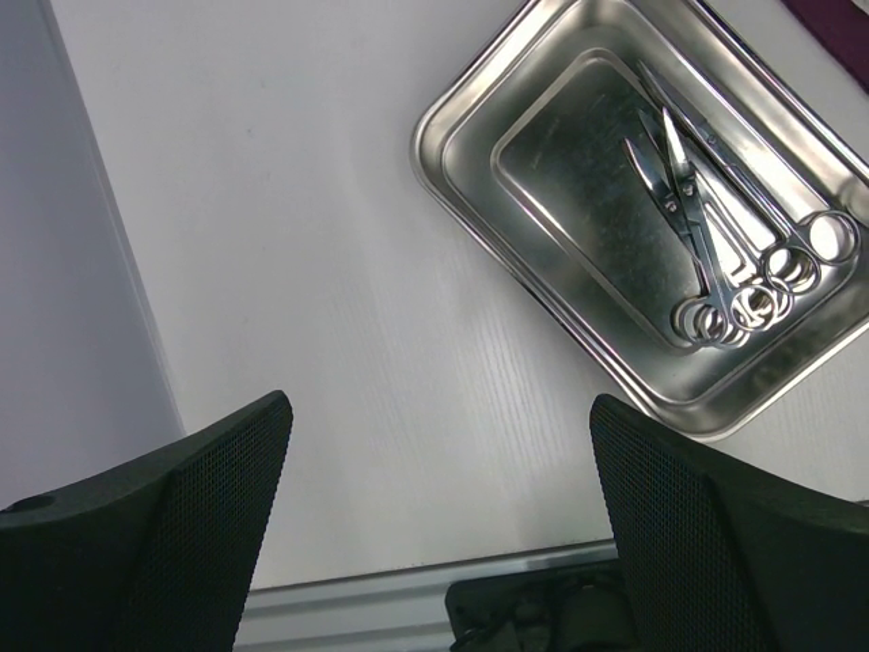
Find the distance between the shiny steel tray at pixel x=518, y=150 and the camera. (Unit: centimeters) Reply in plain English. Answer: Relative to the camera, the shiny steel tray sits at a depth of 31.7 centimeters.
Where is the shiny steel tray left-right relative to the gripper fingers, and how far? (Unit: centimeters) Reply in plain English. Answer: The left/right displacement of the shiny steel tray relative to the tool tip is 4.5 centimeters right.
Determine whether the purple fabric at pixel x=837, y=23 is within 45 centimeters of the end-effector fingertips. Answer: yes
